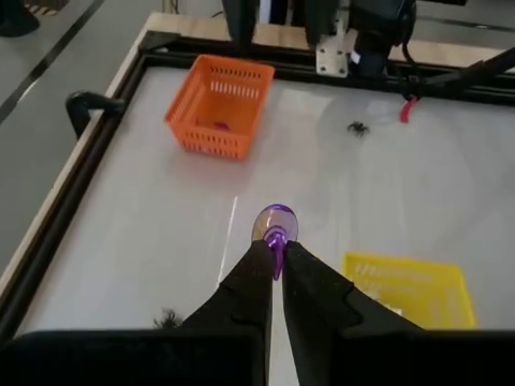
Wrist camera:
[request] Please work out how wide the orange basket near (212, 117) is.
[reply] 11.9 centimeters.
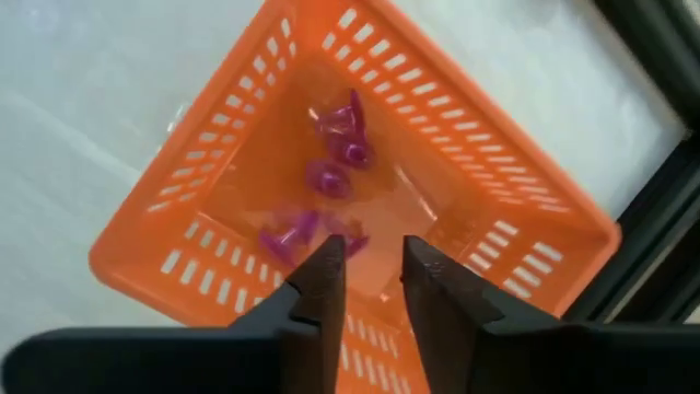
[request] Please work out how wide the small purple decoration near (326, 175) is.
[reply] 1.5 centimeters.
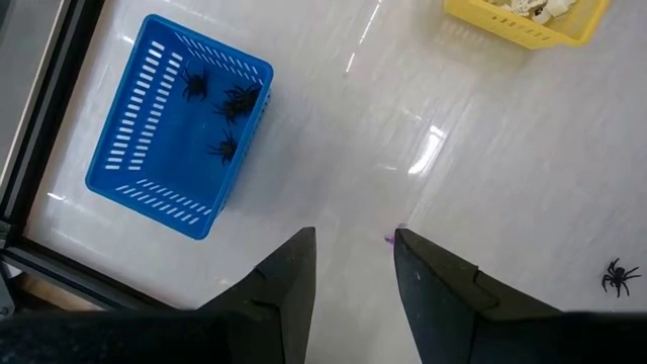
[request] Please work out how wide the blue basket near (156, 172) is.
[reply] 11.5 centimeters.
